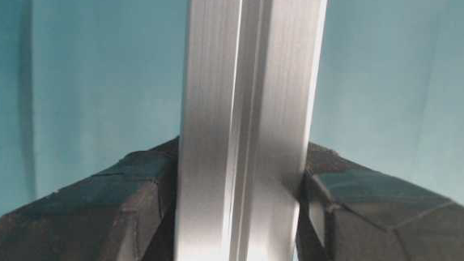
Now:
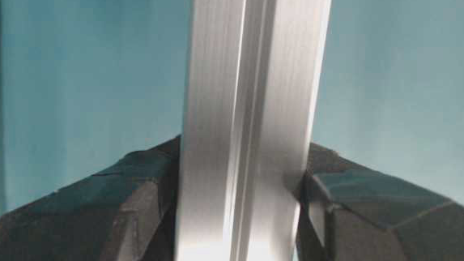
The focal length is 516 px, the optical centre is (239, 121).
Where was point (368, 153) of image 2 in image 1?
[333, 112]
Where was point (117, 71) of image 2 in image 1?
[133, 46]
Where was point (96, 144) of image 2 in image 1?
[116, 105]
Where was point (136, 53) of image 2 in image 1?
[148, 31]
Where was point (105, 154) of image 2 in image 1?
[123, 113]
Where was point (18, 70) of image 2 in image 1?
[54, 45]
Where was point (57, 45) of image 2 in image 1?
[86, 25]
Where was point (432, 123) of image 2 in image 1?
[383, 87]
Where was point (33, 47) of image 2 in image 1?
[67, 27]
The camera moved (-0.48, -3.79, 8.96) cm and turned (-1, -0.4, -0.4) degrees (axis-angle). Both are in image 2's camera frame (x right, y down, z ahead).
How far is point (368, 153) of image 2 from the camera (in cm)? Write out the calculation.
In image 1: (333, 112)
Lens distortion: small
Without the rotation = (333, 112) rotated by (1, 0.4, 0.4) degrees = (337, 104)
Shift in y = 104 − 153 = -49 px
Pixels from centre = 104 − 121 = -17 px
Depth = (focal length × move down − pixels from centre × move ahead) / shift = (516 × (-3.79) − (-17) × 8.96) / (-49) = (-1955.64 − (-152.32)) / (-49) = -1803.32 / (-49) = 36.8 cm
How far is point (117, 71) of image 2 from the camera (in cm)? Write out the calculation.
In image 1: (133, 46)
Lens distortion: small
Without the rotation = (133, 46) rotated by (1, 0.4, 0.4) degrees = (137, 36)
Shift in y = 36 − 71 = -35 px
Pixels from centre = 36 − 121 = -85 px
Depth = (focal length × move down − pixels from centre × move ahead) / shift = (516 × (-3.79) − (-85) × 8.96) / (-35) = (-1955.64 − (-761.6)) / (-35) = -1194.04 / (-35) = 34.1 cm
